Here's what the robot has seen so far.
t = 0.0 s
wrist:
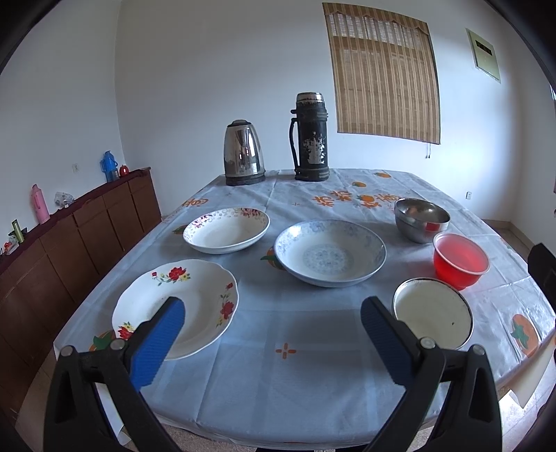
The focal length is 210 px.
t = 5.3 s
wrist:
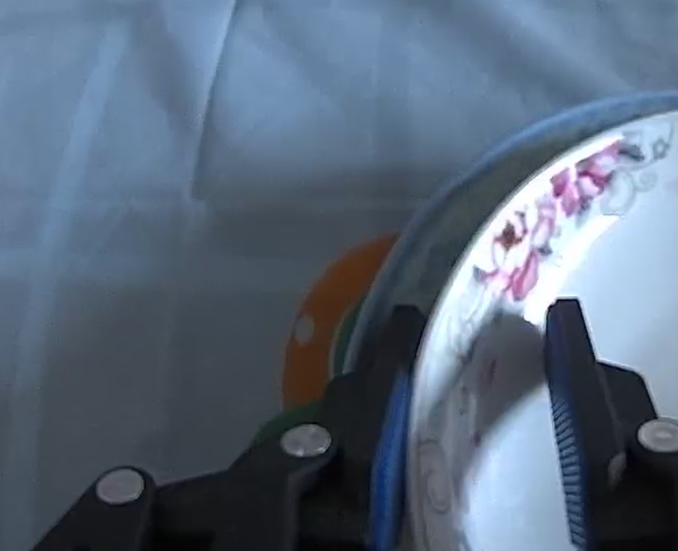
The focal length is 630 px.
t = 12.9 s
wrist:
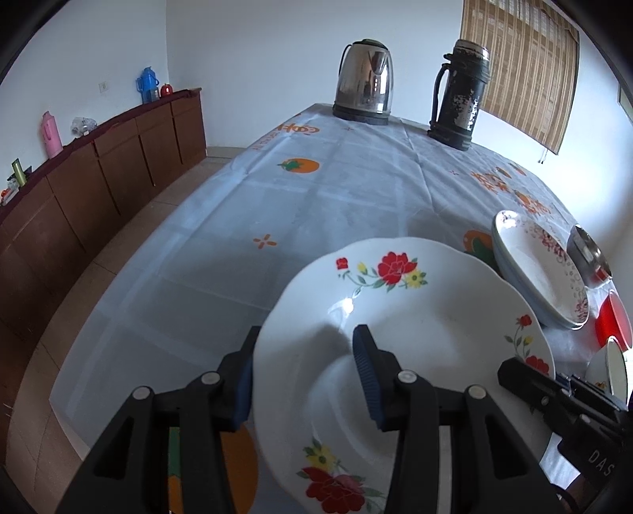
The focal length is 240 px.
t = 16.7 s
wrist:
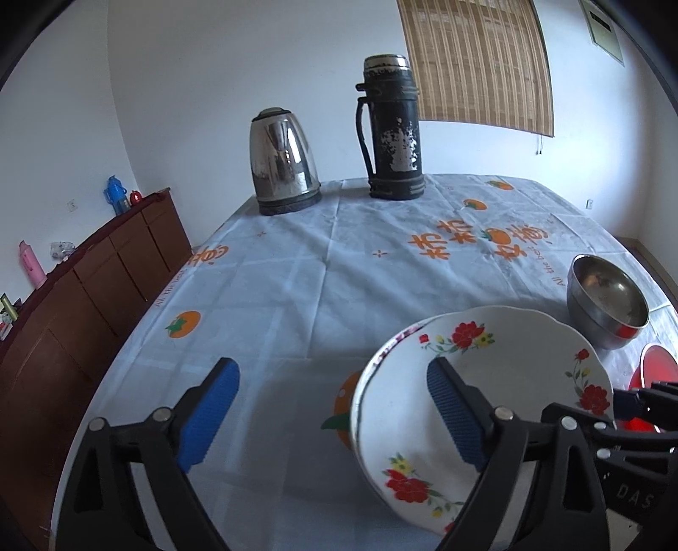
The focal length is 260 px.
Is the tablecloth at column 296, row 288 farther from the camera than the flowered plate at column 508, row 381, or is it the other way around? The tablecloth
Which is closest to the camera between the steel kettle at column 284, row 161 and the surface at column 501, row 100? The steel kettle at column 284, row 161
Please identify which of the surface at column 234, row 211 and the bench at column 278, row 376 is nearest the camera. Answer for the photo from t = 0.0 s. The bench at column 278, row 376
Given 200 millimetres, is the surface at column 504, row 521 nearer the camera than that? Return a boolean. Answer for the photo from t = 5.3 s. True
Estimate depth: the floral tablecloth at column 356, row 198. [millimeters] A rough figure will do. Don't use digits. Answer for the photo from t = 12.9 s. Two hundred sixty-seven millimetres
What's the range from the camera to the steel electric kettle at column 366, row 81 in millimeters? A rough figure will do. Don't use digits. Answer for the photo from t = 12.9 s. Four hundred fifty-eight millimetres
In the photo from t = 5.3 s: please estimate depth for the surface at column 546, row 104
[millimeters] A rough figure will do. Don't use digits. One hundred seventy-nine millimetres
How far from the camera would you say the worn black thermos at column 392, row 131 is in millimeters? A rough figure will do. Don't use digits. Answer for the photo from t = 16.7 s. Four hundred forty-four millimetres
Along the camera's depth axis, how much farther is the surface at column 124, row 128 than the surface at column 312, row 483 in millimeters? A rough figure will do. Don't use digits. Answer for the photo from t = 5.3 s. One hundred eleven millimetres
